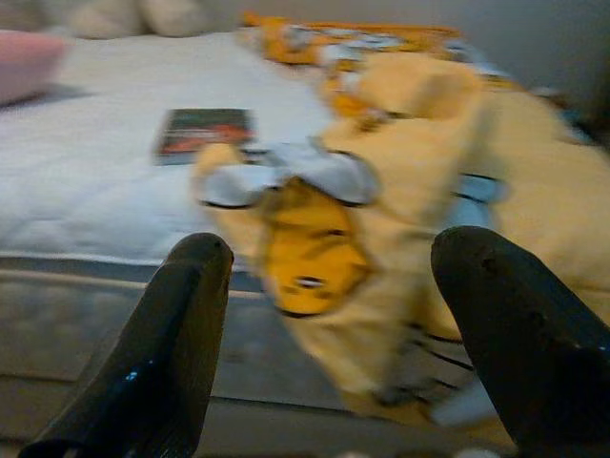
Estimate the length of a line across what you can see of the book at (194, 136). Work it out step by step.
Actual size ≈ 14.0 cm
Endpoints: (161, 136), (252, 136)
Apparent size = 252 − 161 = 91 px
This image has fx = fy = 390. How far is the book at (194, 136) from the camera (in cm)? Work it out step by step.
Depth = focal length × actual size / apparent size = 390 × 14.0 / 91 = 60.0 cm
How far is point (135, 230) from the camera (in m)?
0.481
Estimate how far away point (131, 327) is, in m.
0.062
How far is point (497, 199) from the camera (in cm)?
44.8
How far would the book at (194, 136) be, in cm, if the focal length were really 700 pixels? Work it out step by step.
Depth = focal length × actual size / apparent size = 700 × 14.0 / 91 = 107.7 cm
